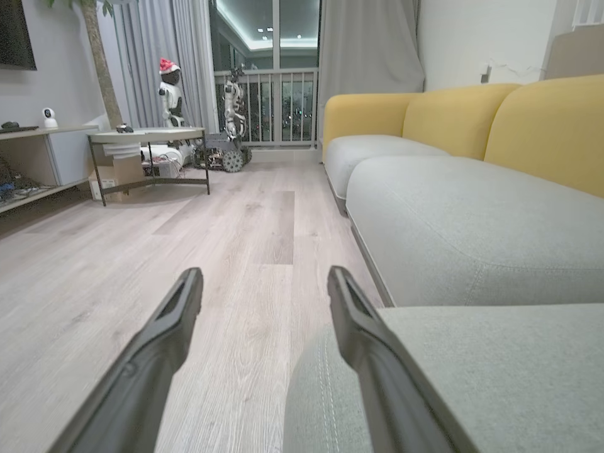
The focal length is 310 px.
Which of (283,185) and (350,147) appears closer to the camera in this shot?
(350,147)

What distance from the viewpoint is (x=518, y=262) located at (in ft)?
1.787

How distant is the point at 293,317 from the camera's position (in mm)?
925

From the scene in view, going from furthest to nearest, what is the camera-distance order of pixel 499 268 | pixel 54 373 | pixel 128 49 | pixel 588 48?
pixel 128 49
pixel 588 48
pixel 54 373
pixel 499 268

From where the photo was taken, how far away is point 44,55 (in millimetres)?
2029

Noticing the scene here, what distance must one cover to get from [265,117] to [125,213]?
242.5 cm

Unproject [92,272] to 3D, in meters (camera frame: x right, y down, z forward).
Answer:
(-0.826, 0.185, 1.136)

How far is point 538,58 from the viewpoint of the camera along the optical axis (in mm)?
1638

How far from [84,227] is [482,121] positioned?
208.8 cm

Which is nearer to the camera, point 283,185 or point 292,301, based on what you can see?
point 292,301

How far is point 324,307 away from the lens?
97.9 cm

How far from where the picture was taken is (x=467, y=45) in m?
2.332

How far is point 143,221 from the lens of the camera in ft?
5.489

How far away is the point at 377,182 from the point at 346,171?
58.3 centimetres

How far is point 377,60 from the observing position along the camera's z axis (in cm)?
323.1

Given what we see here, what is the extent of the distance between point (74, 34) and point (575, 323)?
3376 millimetres

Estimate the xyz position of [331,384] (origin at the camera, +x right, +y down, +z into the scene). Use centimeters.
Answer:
(2.7, 14.9, 30.0)

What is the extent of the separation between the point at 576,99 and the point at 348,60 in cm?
261.3

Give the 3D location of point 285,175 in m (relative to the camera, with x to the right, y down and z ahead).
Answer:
(-0.155, -0.455, 2.834)

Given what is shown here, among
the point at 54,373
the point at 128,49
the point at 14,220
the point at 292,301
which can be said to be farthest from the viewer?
the point at 128,49

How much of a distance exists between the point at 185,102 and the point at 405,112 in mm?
2307

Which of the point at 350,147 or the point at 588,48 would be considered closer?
the point at 588,48

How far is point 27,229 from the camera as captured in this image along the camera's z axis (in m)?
1.558
